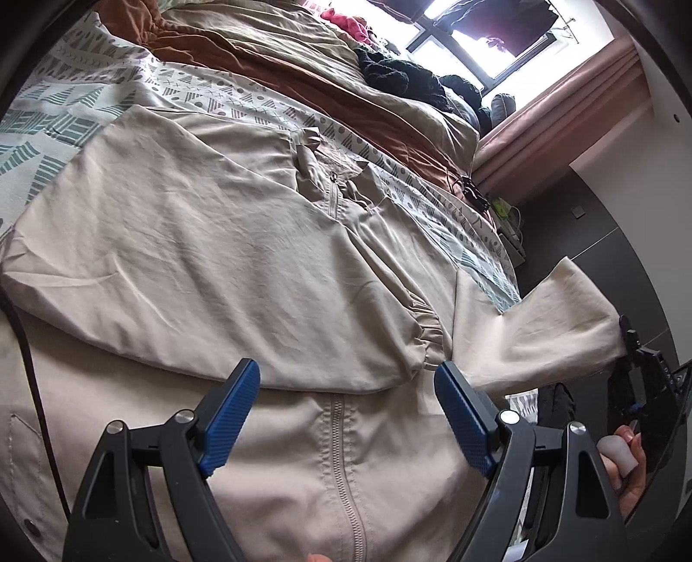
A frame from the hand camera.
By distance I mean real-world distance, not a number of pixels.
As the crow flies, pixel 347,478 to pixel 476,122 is 70.2 inches.
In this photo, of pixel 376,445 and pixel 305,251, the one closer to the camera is pixel 376,445.
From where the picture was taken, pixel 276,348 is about 7.9 inches away.
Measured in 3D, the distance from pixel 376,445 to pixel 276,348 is 4.8 inches.
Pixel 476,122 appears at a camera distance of 48.4 inches.
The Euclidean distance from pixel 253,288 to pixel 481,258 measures 24.1 inches.
